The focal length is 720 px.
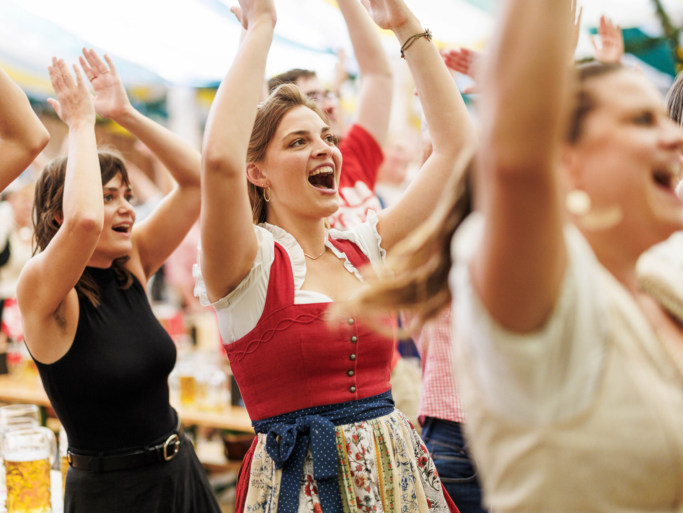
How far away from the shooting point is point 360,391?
134 cm

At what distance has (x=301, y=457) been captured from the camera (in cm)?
126

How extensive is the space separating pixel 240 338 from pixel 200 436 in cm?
358

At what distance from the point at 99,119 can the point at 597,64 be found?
27.3 feet

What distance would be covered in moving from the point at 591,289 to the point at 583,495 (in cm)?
20

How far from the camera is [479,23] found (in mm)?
5361

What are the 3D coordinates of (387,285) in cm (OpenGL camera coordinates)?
(5, -3, -83)

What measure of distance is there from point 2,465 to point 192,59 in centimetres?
409

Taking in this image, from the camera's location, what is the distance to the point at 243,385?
1.36 meters

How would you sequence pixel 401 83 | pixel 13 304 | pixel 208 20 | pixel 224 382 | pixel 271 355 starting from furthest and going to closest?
1. pixel 401 83
2. pixel 208 20
3. pixel 13 304
4. pixel 224 382
5. pixel 271 355

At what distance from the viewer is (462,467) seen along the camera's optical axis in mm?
1925

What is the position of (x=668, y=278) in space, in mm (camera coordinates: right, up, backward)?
(367, -24, -818)

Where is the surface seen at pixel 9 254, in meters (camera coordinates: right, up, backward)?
(-2.34, 0.01, -4.98)

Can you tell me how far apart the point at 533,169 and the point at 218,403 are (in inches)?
109

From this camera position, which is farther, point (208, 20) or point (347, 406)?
point (208, 20)

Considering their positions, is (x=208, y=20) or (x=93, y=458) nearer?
(x=93, y=458)

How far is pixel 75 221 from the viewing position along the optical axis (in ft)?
5.30

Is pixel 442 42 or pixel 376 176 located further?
pixel 442 42

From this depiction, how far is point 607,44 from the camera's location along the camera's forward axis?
1.98 metres

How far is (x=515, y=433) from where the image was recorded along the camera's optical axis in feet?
2.36

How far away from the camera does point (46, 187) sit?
1943mm

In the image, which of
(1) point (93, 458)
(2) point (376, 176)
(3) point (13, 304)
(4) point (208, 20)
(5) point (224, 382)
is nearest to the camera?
(1) point (93, 458)

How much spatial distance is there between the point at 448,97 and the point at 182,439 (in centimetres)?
114
